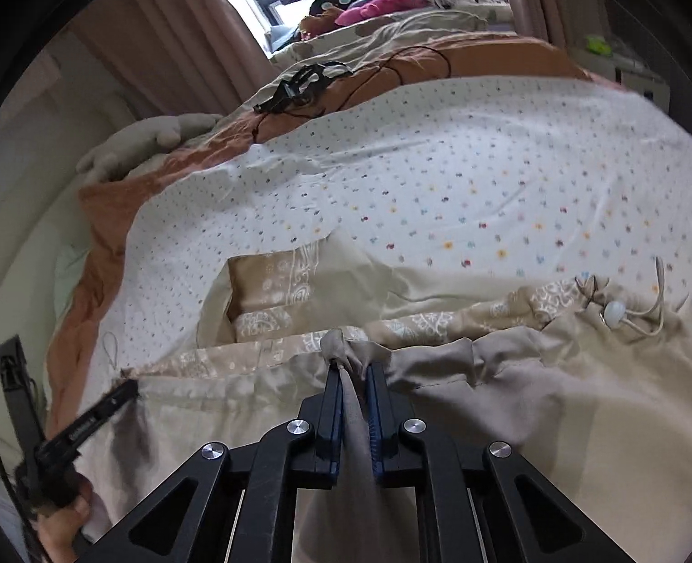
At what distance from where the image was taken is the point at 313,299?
0.224 m

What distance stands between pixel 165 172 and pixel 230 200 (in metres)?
0.357

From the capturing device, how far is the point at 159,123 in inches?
29.00

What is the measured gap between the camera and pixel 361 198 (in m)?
0.320

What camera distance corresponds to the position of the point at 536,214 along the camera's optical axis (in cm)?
20.9

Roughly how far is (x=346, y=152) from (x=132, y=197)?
0.681 metres

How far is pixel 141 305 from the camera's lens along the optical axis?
17.84 inches

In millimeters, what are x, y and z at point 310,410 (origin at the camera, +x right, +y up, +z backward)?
(-12, -43, -87)

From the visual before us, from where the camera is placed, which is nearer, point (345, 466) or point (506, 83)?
point (345, 466)

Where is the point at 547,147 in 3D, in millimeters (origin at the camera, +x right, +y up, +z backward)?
(245, 170, -249)

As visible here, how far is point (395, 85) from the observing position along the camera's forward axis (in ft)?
1.365

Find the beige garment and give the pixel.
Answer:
[486, 387]

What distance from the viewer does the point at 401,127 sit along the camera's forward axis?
15.29 inches

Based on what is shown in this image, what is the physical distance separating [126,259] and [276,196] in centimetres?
52.7

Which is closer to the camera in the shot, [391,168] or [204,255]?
[391,168]

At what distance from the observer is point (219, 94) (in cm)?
105.0

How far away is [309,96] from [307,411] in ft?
1.886

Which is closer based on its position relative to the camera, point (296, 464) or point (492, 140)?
point (296, 464)
